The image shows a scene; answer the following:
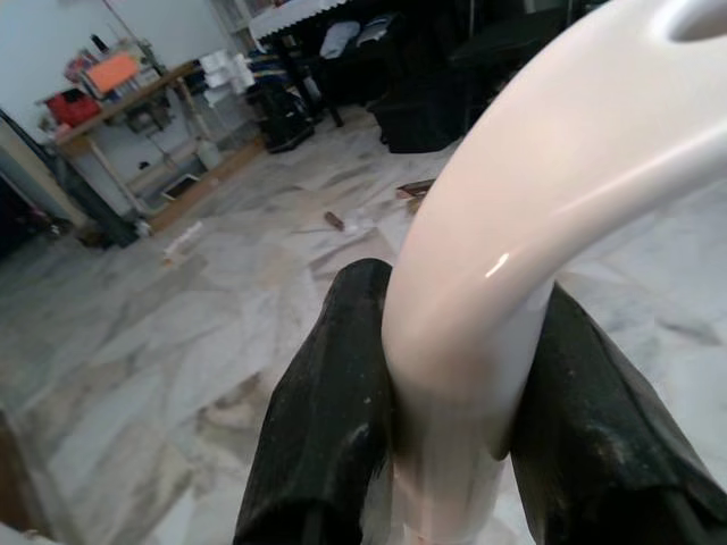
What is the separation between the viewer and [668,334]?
3.147ft

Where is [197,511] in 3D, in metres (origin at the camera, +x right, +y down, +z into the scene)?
(-0.400, 0.579, 1.053)

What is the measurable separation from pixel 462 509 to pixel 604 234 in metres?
0.06

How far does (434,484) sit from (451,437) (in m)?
0.02

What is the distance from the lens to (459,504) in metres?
0.09

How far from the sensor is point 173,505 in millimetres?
1092

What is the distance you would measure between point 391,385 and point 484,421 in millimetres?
15

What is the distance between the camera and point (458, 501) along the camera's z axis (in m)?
0.08

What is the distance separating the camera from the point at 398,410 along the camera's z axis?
6.5 cm

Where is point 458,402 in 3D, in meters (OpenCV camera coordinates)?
(0.013, 0.019, 0.062)

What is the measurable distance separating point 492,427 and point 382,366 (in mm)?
21

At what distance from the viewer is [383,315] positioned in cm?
6.4

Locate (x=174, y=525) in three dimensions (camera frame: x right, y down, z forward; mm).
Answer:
(-452, 608, 1047)

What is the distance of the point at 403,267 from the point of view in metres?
0.06

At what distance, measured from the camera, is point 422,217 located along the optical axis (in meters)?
0.06

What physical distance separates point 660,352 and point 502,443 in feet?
3.50

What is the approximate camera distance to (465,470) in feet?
0.24
